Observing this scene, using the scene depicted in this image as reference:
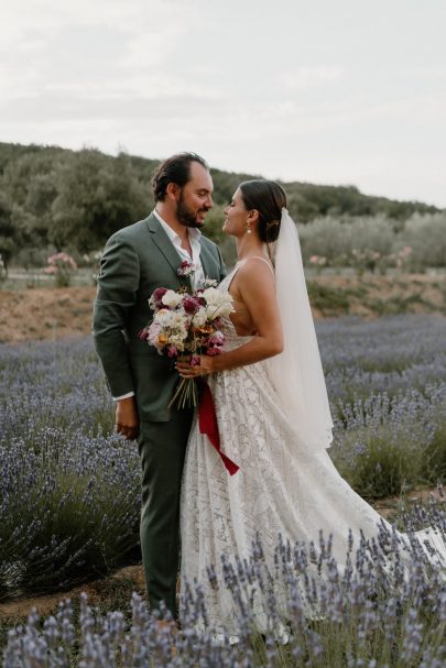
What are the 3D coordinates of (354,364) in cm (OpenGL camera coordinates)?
(167, -39, -989)

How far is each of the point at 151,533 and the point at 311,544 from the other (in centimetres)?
93

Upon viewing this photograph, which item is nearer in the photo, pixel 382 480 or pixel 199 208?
pixel 199 208

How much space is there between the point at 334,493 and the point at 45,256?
25714 millimetres

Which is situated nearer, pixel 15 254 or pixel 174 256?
pixel 174 256

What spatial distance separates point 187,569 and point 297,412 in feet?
2.67

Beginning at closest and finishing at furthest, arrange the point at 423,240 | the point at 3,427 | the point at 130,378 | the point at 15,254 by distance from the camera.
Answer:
the point at 130,378, the point at 3,427, the point at 15,254, the point at 423,240

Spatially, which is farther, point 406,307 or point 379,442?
point 406,307

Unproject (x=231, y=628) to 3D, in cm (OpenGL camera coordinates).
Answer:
(4, -118, -310)

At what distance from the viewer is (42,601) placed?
370cm

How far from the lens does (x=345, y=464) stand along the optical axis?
17.5 ft

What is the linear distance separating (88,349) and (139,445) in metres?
8.02

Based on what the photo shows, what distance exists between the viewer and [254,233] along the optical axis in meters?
3.32

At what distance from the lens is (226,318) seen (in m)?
3.28

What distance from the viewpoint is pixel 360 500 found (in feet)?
11.5

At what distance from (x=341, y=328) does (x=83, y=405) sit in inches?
391

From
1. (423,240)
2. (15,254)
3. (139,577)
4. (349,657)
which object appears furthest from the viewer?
(423,240)

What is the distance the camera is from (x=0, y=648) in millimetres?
3006

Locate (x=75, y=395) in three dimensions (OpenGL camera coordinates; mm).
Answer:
(-1238, -517, -6531)

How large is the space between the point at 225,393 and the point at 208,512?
500mm

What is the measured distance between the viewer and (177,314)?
2.92 meters

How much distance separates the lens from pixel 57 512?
381cm

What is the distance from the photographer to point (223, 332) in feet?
10.8
